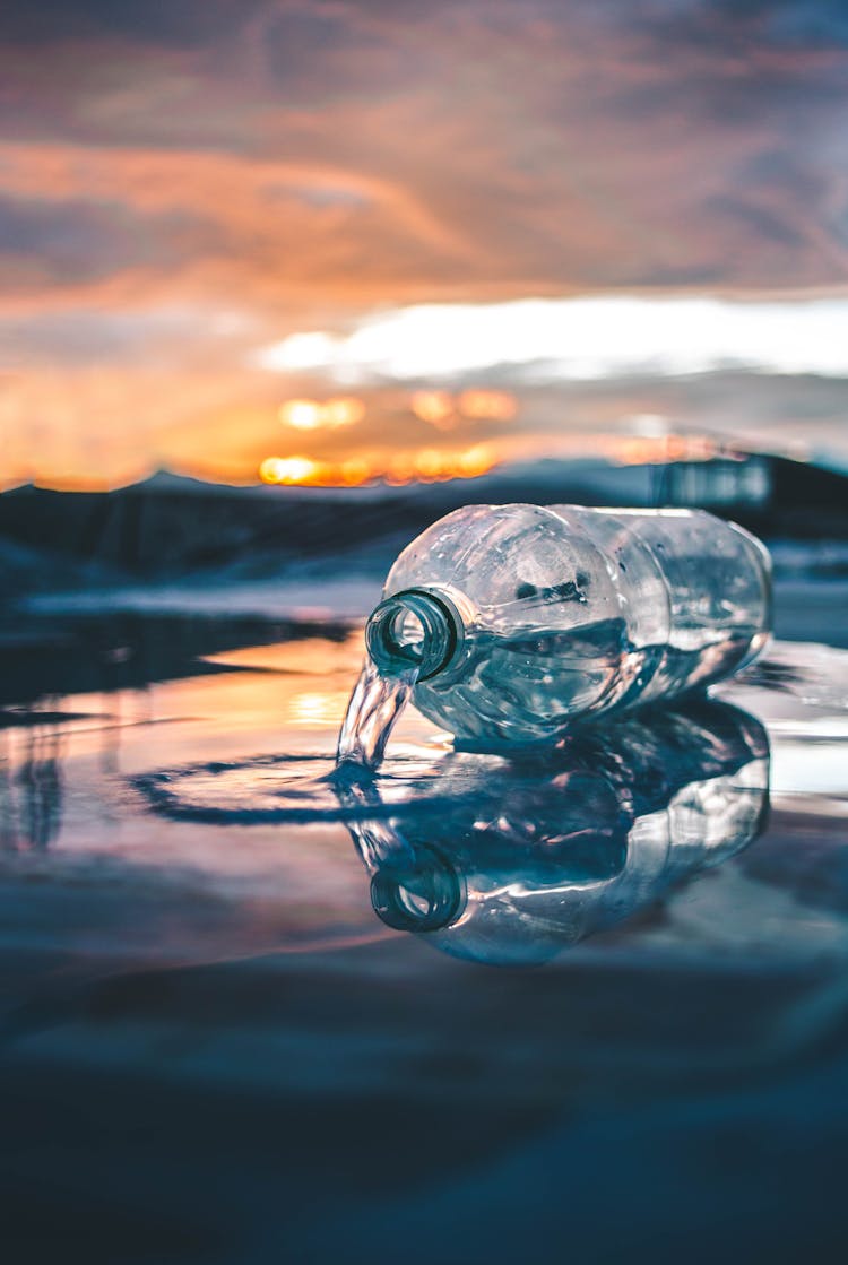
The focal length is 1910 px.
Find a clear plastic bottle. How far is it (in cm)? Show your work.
Location: (568, 615)
Opposite edges: (366, 641), (769, 588)
Size in pixels = sqrt((769 - 366)^2 + (641 - 588)^2) = 406 px
Physical size: about 12.0 cm
Depth = focal length * physical size / size in pixels = 1910 * 12.0 / 406 = 56.5 cm
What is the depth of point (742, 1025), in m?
0.352
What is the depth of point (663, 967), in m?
0.375
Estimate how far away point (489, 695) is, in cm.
54.8
